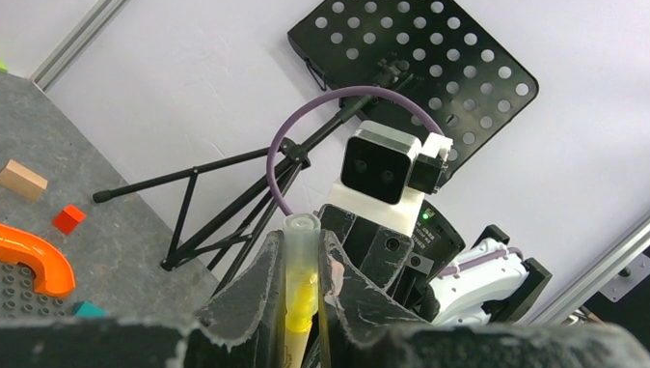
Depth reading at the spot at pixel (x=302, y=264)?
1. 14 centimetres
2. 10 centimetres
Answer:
1
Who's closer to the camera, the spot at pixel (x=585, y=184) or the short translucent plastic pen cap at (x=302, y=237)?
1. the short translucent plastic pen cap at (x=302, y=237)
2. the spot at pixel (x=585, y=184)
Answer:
1
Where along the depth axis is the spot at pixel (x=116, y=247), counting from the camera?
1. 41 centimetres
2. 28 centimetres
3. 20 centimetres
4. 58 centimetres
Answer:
4
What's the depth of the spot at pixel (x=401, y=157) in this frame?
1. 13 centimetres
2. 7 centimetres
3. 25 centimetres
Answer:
3
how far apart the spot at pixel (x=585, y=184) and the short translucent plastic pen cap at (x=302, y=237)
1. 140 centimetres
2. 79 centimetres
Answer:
2
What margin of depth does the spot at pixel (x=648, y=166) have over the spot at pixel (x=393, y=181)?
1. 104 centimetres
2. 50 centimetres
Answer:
2
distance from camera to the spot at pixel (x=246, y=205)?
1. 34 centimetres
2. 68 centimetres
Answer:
2
